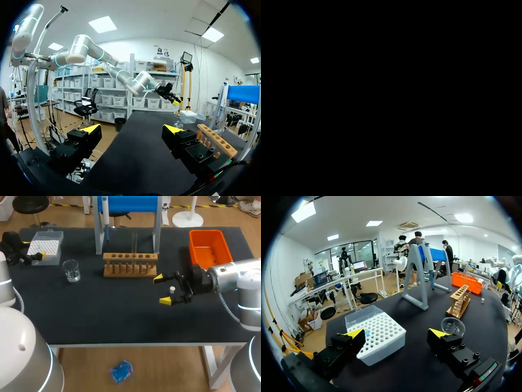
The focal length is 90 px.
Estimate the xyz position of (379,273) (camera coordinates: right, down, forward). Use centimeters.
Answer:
(-83.5, -131.9, 441.0)

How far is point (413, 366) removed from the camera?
16.2 cm

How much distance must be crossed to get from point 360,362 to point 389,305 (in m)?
0.295

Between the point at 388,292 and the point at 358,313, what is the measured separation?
6.935 feet

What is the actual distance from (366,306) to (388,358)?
288 mm

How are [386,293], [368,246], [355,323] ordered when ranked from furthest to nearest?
[368,246]
[386,293]
[355,323]

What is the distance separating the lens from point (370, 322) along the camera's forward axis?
23.1 cm

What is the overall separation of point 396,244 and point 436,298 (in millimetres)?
2456

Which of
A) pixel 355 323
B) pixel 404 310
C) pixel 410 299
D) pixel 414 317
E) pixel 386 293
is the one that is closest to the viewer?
pixel 355 323

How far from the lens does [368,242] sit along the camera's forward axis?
4815 millimetres

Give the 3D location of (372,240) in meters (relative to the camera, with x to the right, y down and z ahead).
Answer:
(-1.493, -3.812, 4.629)

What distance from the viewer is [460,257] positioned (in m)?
3.585

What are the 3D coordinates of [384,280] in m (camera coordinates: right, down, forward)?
(-0.450, -0.744, 3.519)

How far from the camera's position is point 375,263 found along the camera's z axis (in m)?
5.615

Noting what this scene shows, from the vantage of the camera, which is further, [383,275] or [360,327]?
[383,275]

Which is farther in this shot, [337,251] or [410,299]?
[337,251]

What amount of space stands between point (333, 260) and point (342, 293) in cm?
315.5

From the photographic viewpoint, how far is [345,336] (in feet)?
0.241

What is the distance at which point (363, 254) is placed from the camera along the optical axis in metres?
4.961

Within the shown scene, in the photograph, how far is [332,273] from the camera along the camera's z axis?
3029 millimetres

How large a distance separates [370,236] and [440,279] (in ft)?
19.020

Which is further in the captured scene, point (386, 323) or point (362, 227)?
point (362, 227)

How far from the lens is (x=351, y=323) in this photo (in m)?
0.290
